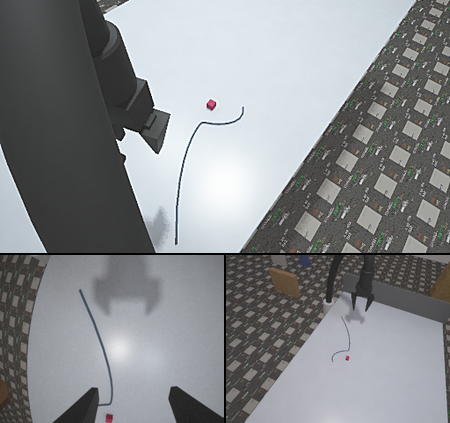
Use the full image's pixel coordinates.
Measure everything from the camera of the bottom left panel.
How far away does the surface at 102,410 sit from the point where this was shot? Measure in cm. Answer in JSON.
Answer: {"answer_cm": 33.8}
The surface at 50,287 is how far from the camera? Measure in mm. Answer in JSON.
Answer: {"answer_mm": 259}
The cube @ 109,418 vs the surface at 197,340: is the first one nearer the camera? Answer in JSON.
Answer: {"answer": false}
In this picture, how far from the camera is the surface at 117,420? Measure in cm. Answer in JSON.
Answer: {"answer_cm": 34.7}
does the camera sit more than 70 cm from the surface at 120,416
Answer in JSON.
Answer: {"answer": false}
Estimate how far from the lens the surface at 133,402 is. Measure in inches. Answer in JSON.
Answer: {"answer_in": 12.7}
